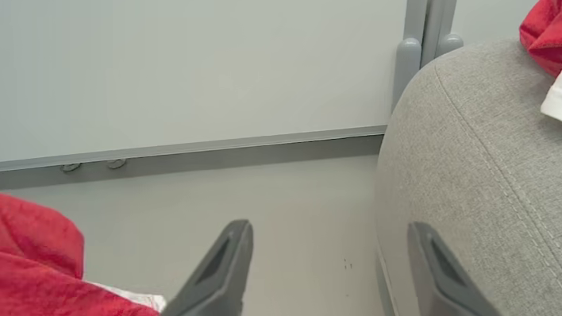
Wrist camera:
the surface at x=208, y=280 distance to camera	8.8 centimeters
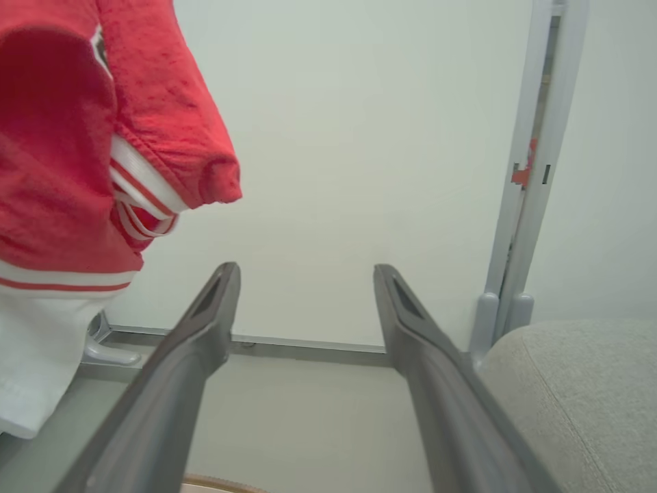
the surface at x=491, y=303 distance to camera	73.1 centimeters
